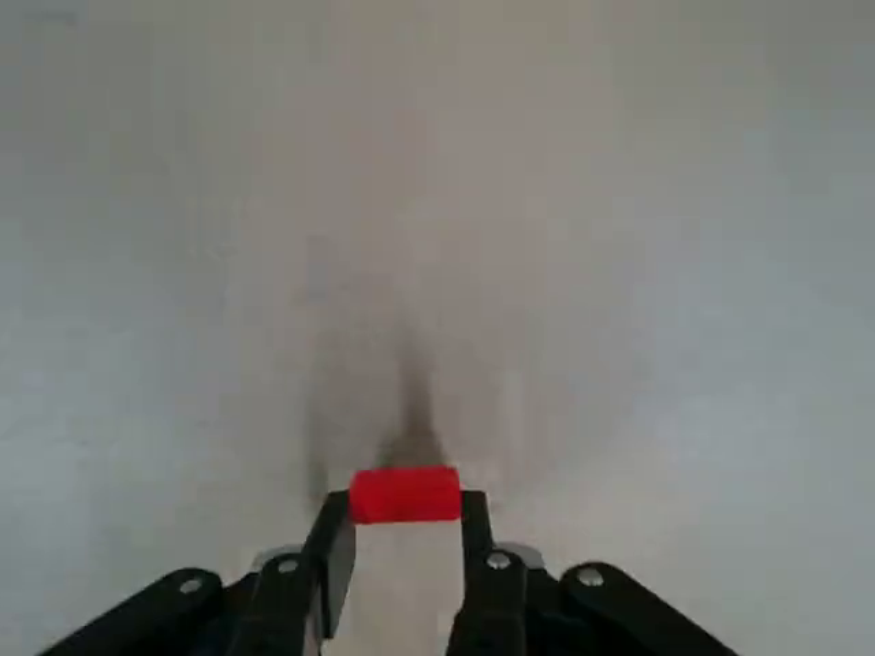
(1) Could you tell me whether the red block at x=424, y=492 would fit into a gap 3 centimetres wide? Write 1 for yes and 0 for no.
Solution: 1
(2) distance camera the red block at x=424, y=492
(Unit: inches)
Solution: 5.7 inches, roughly.
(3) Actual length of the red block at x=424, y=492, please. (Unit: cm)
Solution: My estimate is 3.0 centimetres.
